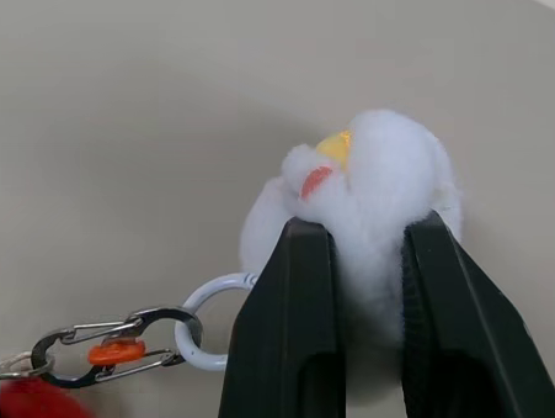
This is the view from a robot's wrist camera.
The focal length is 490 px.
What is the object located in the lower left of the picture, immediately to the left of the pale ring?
It is a metal double-ended carabiner clip with an orange piece in its middle.
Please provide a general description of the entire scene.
Two black gripper fingers are closed around a fluffy white item with yellow and reddish details, against a plain grey surface. A pale ring beside it is connected to a metal clip with an orange piece. Part of a fuzzy red item is visible in the lower left corner.
Find out if the white fluffy charm at (372, 183) is farther than 10 cm from the camera
no
ok so the spot at pixel (362, 162) and the spot at pixel (54, 414), which one is further away from the camera in this shot
Tell me briefly.
the spot at pixel (54, 414)
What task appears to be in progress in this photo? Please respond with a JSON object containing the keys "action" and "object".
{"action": "grasping", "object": "white fluffy charm"}
